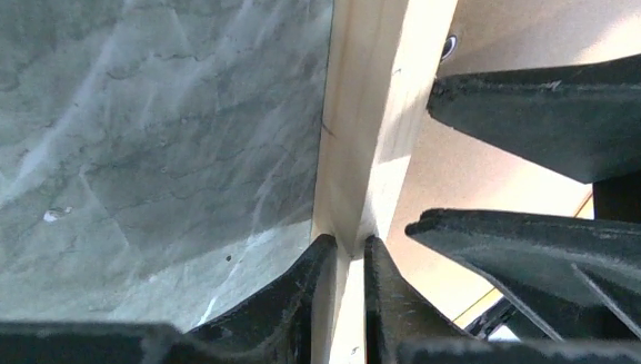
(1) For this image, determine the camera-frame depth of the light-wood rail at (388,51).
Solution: approximately 93 mm
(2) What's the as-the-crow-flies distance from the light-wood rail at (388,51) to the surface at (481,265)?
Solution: approximately 59 mm
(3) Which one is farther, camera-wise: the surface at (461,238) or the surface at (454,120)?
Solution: the surface at (454,120)
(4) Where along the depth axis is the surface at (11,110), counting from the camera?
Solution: approximately 77 mm
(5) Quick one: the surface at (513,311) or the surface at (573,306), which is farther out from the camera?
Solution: the surface at (513,311)
